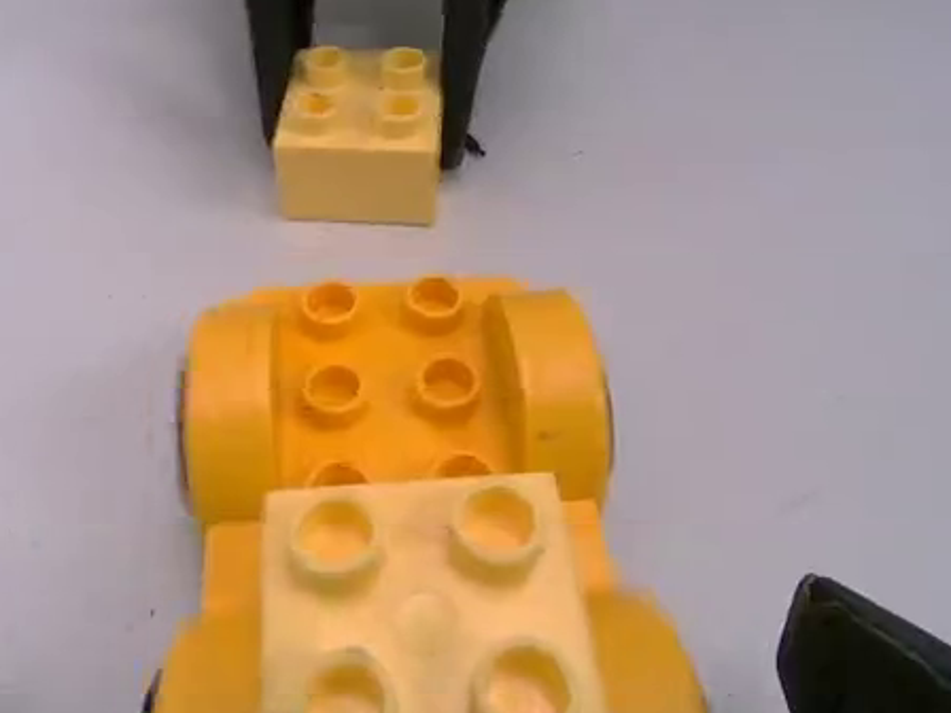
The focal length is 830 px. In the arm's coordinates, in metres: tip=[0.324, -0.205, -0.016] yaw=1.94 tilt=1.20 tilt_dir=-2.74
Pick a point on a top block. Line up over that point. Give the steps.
Top block: at (423, 618)
Spot straight below the gripper: (376, 629)
Error right in the image ≈ 0.006 m
Error up in the image ≈ -0.004 m
Image right, in the arm's axes = (cos(yaw), sin(yaw)) = (cos(1.94), sin(1.94)) = (-0.361, 0.933)
Image up, in the arm's axes = (-sin(yaw), cos(yaw)) = (-0.933, -0.361)
Move = error right × image right + error up × image up = 0.006 × (-0.361, 0.933) + (-0.004) × (-0.933, -0.361) = (0.002, 0.007) m
Target = tip + move = (0.324, -0.205) + (0.002, 0.007) = (0.326, -0.198) m
Distance to move = √(0.002² + 0.007²) = 0.007 m
Lined up before the move (within 0.02 m)? 0.007 < 0.02, so yes
